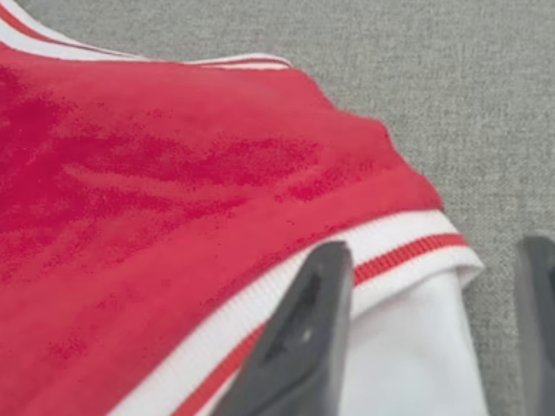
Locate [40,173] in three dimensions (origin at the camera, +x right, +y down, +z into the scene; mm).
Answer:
(-48, -7, 159)

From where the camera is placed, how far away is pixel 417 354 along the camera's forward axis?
11.8 centimetres

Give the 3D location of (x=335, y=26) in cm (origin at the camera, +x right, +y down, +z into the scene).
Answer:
(1.7, -5.3, 20.4)

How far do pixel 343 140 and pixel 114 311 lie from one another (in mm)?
54

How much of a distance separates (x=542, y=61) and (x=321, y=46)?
62 mm

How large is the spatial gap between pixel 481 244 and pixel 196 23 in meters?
0.12

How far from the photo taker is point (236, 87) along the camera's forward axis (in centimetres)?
15.3

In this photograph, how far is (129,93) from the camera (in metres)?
0.15

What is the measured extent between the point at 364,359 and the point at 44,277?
0.07 m

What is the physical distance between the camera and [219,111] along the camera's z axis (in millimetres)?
149

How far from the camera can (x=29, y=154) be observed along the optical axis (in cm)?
15.8

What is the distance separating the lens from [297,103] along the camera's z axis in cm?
15.5

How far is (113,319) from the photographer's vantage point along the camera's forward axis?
0.454 ft

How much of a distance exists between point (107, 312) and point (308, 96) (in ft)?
0.20

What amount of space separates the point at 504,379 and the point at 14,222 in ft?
0.34

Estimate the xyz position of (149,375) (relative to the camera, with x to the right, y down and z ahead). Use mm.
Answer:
(-22, 29, 130)

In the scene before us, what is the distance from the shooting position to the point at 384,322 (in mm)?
122

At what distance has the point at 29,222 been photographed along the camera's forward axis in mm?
160
